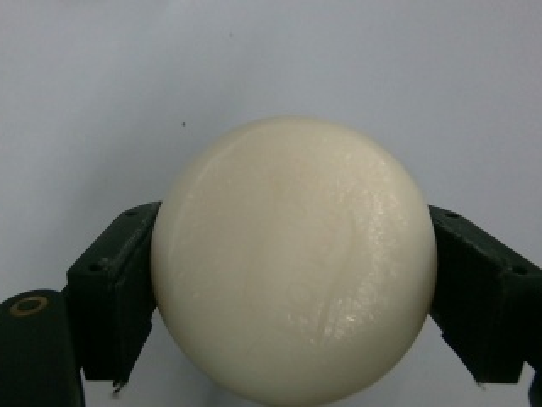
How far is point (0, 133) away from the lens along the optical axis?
0.148 m

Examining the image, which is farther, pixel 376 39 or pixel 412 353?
pixel 376 39

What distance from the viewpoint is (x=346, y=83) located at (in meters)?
0.161

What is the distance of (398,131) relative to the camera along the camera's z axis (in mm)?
158

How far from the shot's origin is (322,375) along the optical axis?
6.9 centimetres

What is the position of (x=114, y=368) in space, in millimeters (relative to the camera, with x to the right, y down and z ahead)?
(-30, 31, 68)

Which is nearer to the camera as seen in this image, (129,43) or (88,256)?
(88,256)

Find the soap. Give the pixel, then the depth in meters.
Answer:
(293,258), 0.072 meters

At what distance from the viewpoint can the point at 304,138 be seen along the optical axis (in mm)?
80

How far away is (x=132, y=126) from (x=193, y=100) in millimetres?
28

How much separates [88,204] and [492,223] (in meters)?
0.162

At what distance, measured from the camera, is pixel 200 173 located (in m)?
0.078

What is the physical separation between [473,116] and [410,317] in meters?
0.120

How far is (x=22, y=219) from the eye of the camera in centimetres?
14.2

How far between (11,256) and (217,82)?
10.9 centimetres

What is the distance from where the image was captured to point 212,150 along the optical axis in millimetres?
80

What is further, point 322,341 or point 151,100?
point 151,100

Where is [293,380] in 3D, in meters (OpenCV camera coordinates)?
(0.004, 0.033, 0.069)
